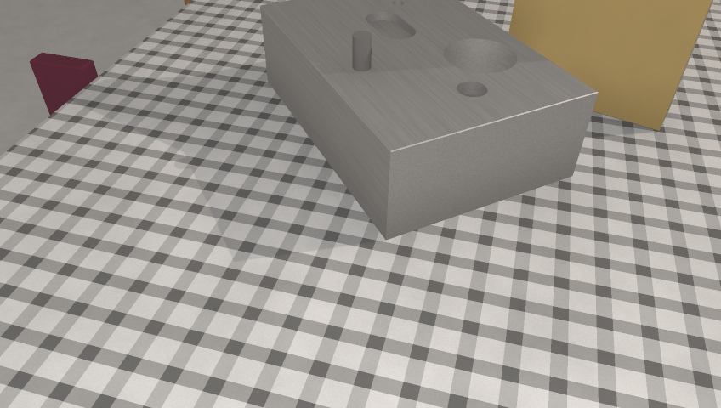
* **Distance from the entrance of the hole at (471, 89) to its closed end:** 0.008 metres
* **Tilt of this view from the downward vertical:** 49°
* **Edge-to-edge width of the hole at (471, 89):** 0.017 metres
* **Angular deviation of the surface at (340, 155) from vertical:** 0°
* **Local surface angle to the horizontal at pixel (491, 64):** 90°
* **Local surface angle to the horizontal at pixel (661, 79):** 90°
